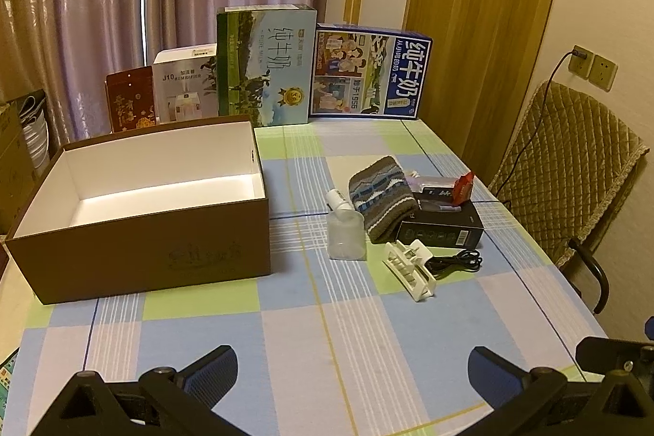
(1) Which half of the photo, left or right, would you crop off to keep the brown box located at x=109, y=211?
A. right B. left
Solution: A. right
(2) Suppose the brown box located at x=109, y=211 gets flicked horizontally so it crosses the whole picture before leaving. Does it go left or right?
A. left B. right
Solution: B. right
